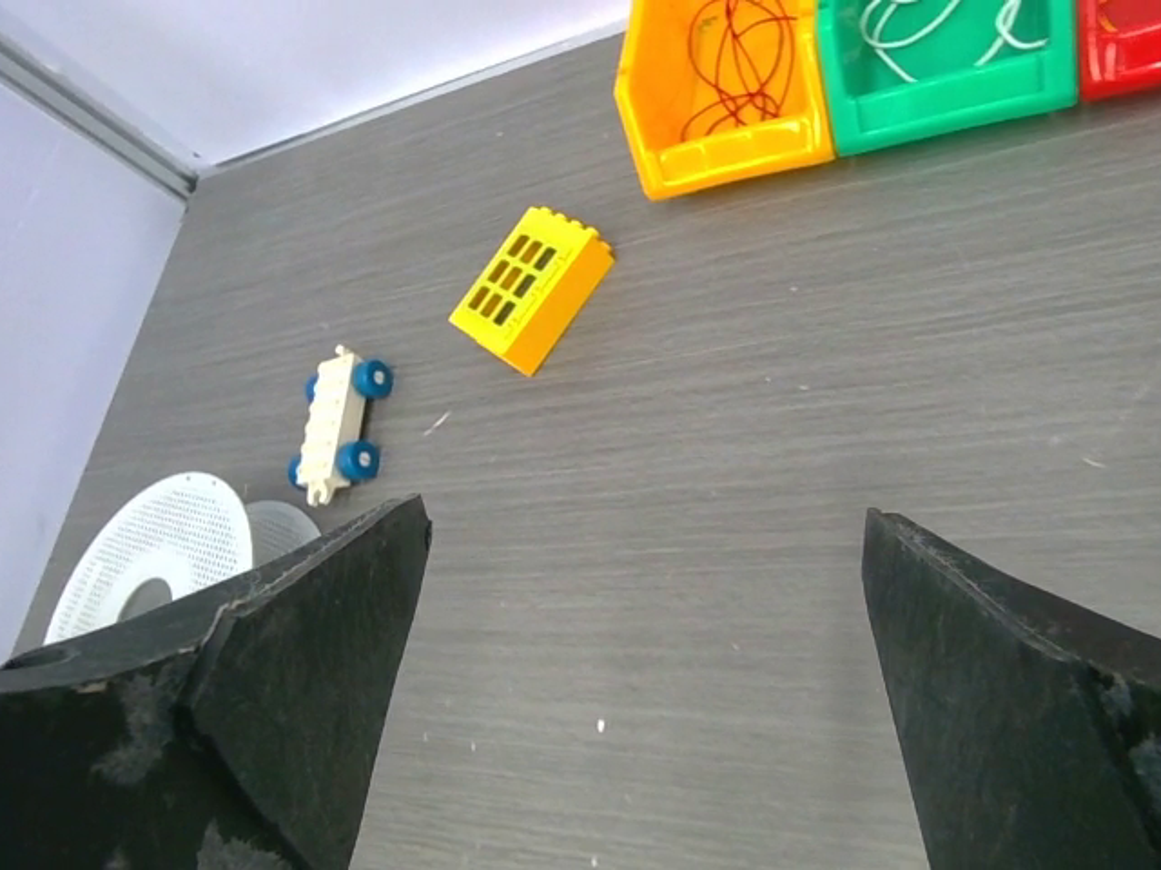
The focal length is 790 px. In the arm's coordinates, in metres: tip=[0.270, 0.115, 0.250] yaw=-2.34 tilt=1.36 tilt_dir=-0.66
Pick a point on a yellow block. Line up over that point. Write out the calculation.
Yellow block: pixel (552, 261)
Spot straight below the gripper: (899, 693)
Offset right in the picture ≈ -0.172 m
Offset up in the picture ≈ 0.269 m
Picture right, in the arm's axes = (cos(yaw), sin(yaw)) = (cos(-2.34), sin(-2.34)) = (-0.696, -0.718)
Picture up, in the arm's axes = (-sin(yaw), cos(yaw)) = (0.718, -0.696)
Move = offset right × picture right + offset up × picture up = -0.172 × (-0.696, -0.718) + 0.269 × (0.718, -0.696) = (0.313, -0.064) m
New position = tip + move = (0.270, 0.115) + (0.313, -0.064) = (0.583, 0.051) m
Distance to move = √(0.313² + (-0.064)²) = 0.319 m
Lined up before the move (within 0.02 m)? 0.319 ≥ 0.02, so no
